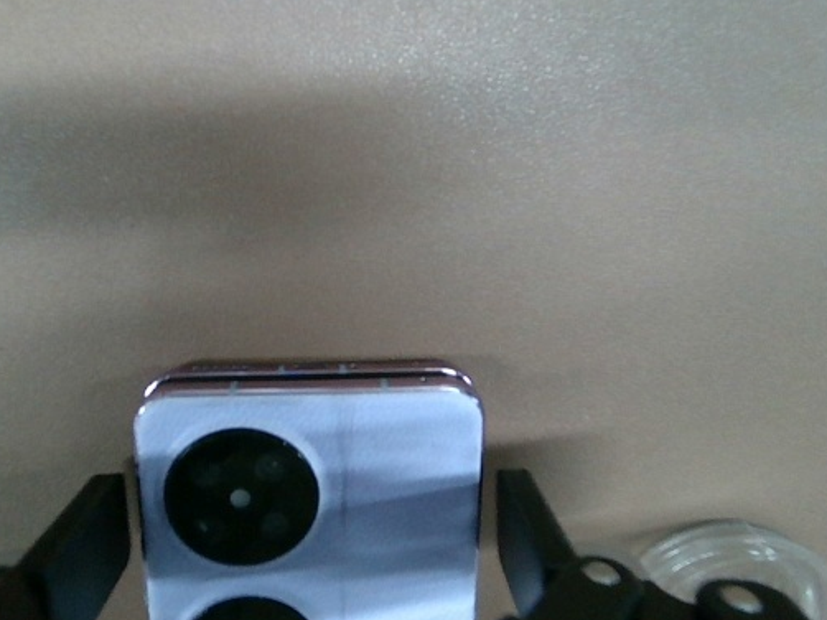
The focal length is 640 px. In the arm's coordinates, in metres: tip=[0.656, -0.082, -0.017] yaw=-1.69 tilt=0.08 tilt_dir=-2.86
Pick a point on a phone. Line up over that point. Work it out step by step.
Phone: at (310, 520)
Where the gripper would land: (312, 483)
Error right in the image ~ 0.000 m
Error up in the image ~ 0.007 m (measured in the arm's xy plane; from this camera angle, the point appears below the landing spot)
Image right, in the arm's axes = (cos(yaw), sin(yaw)) = (cos(-1.69), sin(-1.69)) = (-0.119, -0.993)
Image up, in the arm's axes = (-sin(yaw), cos(yaw)) = (0.993, -0.119)
Move = error right * image right + error up * image up = 0.000 * (-0.119, -0.993) + 0.007 * (0.993, -0.119) = (0.007, -0.001) m
New position = tip + move = (0.656, -0.082) + (0.007, -0.001) = (0.663, -0.083) m
Distance to move = sqrt(0.007**2 + (-0.001)**2) = 0.007 m
Lined up to begin with (within 0.02 m)? 0.007 < 0.02, so yes
